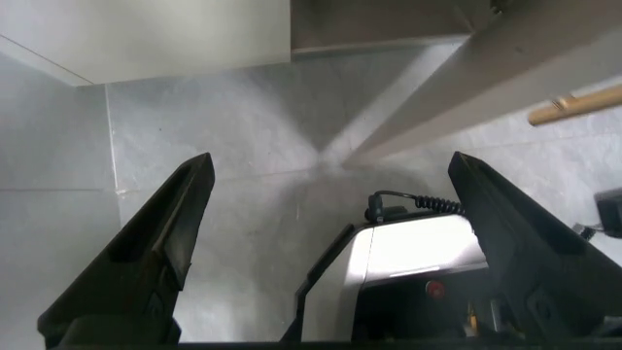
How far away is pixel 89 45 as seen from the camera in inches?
18.99

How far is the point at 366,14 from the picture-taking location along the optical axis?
626mm

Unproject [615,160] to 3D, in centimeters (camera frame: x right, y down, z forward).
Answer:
(81.2, -4.7, 82.6)

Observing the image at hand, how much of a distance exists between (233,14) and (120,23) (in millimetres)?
158

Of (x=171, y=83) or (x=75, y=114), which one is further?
(x=171, y=83)

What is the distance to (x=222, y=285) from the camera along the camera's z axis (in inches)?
29.42

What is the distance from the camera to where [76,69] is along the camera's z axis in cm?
55.0

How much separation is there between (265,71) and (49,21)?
429mm

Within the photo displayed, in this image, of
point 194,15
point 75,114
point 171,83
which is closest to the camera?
point 194,15

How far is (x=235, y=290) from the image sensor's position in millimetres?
749

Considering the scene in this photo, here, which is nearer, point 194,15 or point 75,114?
point 194,15

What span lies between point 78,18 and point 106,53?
104 mm

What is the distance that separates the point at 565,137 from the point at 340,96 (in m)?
0.604

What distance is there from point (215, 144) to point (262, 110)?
0.140m

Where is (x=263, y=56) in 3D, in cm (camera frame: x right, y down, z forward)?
(-9.2, -24.3, 62.9)

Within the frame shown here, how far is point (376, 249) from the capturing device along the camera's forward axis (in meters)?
0.520

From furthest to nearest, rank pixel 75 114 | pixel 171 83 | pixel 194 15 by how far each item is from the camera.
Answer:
pixel 171 83, pixel 75 114, pixel 194 15

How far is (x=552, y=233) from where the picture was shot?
3.50 inches

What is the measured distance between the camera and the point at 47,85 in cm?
55.5

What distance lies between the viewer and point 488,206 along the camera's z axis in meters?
0.105

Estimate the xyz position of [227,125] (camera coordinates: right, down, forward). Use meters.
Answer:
(-0.197, -0.127, 0.758)

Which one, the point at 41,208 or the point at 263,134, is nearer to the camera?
the point at 41,208

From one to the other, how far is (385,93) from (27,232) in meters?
0.756
